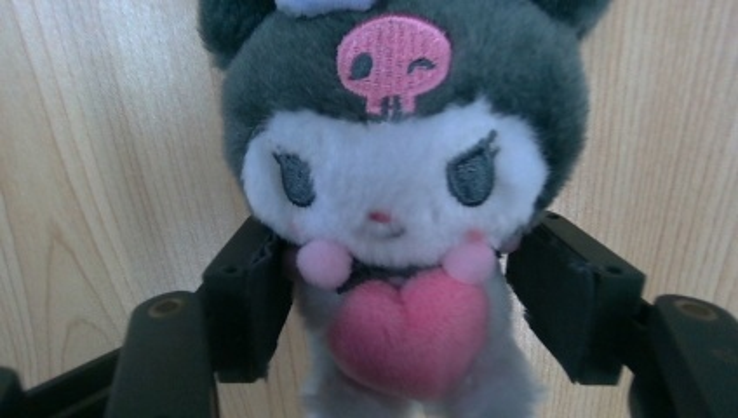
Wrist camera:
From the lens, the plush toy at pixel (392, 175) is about 6.8 cm away.
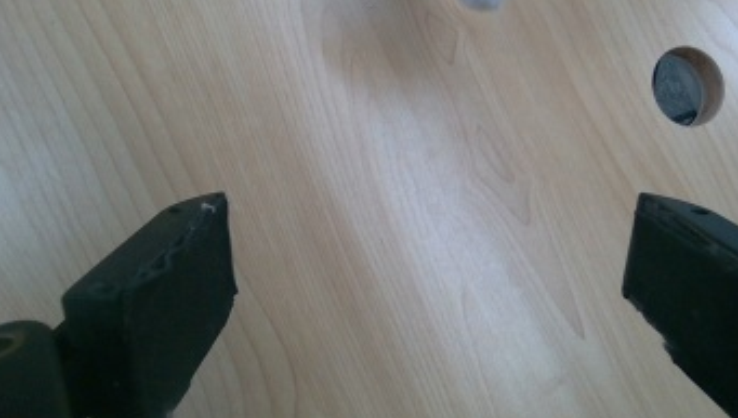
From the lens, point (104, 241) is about 23.6 cm away.
